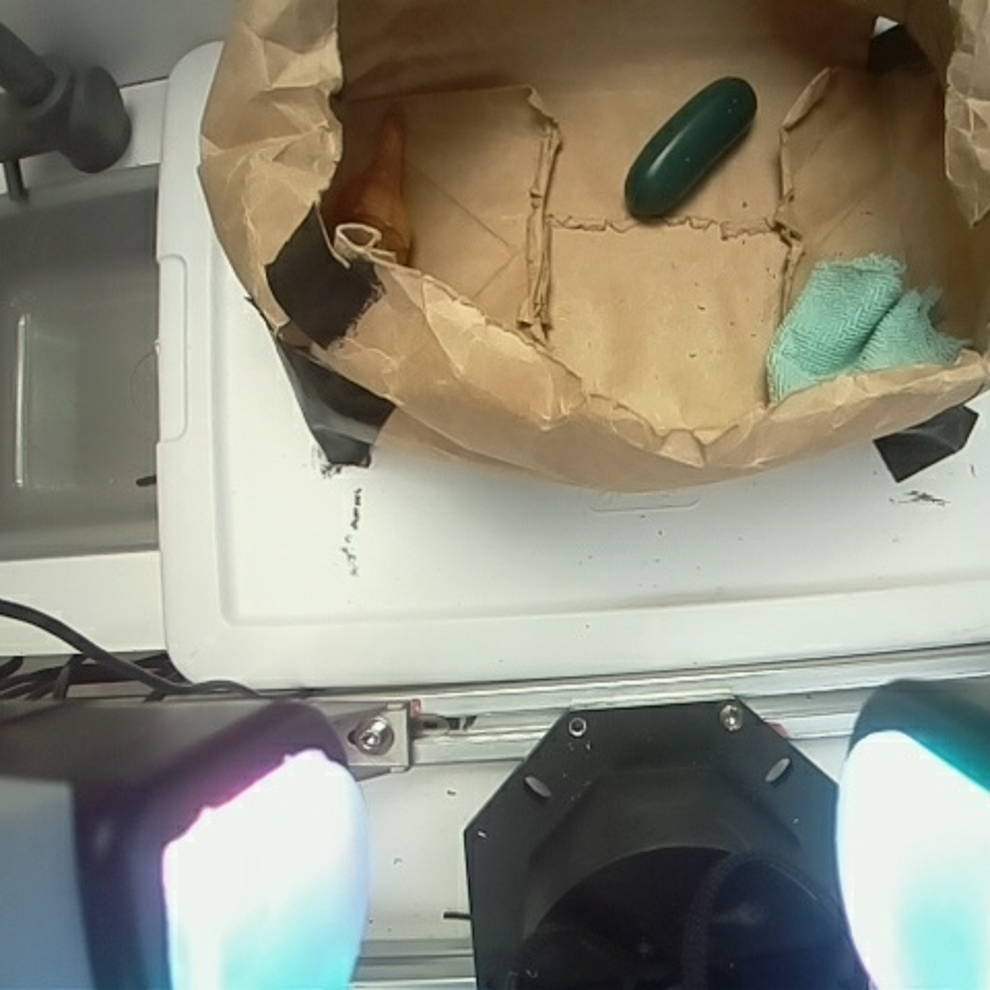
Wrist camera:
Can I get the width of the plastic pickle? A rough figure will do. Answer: 28 millimetres
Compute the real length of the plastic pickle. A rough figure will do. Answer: 73 millimetres
